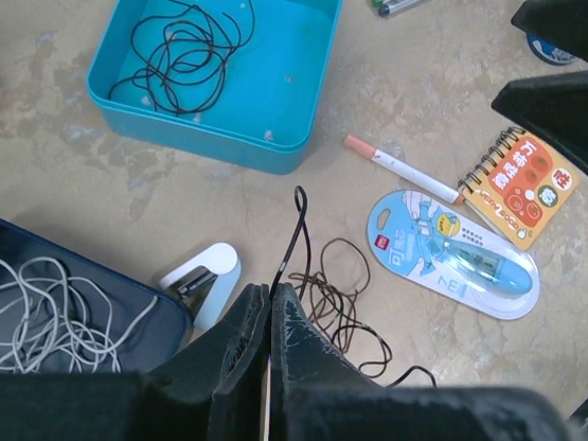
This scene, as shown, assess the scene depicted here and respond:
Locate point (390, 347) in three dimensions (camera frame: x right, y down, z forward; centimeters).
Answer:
(8.3, 10.9, 39.1)

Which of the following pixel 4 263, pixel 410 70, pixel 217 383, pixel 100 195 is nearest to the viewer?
pixel 217 383

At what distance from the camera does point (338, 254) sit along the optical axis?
1.330ft

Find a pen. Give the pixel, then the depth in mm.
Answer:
(401, 170), 422 mm

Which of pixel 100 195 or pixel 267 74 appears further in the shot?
pixel 267 74

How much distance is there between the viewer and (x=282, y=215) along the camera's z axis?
0.408 m

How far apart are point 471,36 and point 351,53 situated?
13.5 cm

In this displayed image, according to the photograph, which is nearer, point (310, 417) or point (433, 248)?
point (310, 417)

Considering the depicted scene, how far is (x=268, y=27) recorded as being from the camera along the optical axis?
451mm

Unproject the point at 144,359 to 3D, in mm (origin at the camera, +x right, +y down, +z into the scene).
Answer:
(-118, 110, 361)

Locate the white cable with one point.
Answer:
[21,318]

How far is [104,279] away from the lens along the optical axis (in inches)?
14.73

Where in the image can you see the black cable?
(178, 53)

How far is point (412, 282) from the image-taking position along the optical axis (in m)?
0.407

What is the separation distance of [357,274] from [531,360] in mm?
173

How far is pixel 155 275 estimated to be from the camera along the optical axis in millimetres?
384

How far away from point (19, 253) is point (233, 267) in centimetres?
17.7

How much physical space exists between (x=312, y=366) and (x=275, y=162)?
0.318 metres

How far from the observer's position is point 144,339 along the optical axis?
36.5 cm

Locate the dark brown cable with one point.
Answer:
(338, 297)

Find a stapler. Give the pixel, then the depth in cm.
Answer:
(200, 276), 36.4 cm

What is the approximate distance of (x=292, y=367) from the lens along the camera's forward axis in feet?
0.261
